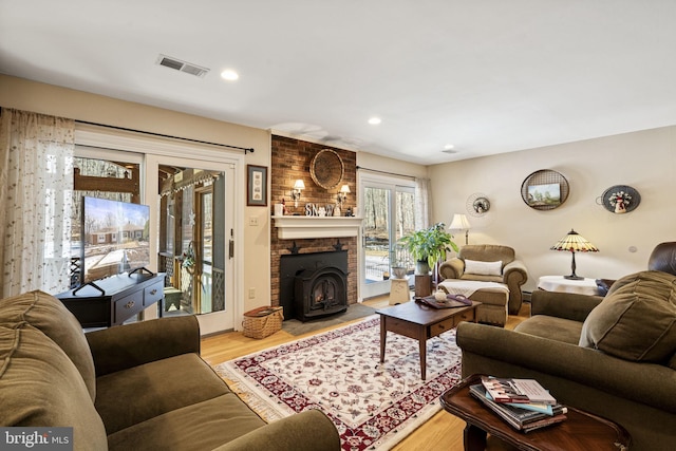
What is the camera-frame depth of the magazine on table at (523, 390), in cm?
139.5
